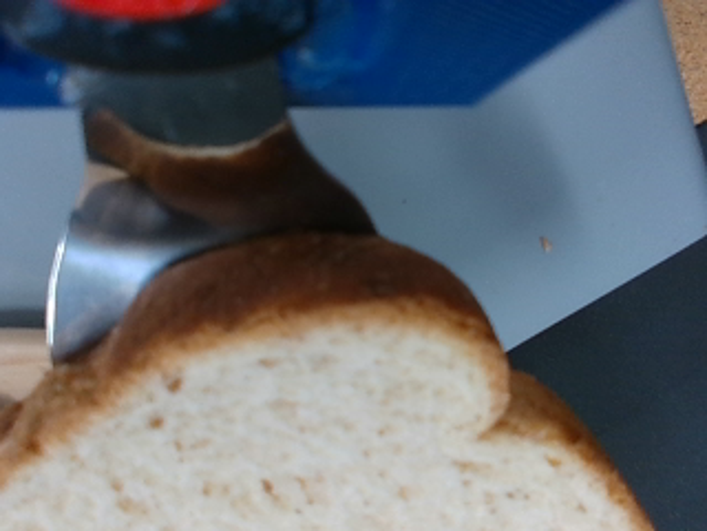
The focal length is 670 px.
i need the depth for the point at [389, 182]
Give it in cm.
20.7 centimeters
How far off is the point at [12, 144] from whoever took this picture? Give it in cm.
17.6 centimeters
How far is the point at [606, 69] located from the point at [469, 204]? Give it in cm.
5.7 centimeters
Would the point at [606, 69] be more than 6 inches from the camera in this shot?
yes
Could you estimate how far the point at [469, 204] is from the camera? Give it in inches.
8.6 inches
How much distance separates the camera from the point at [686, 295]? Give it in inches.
16.5 inches
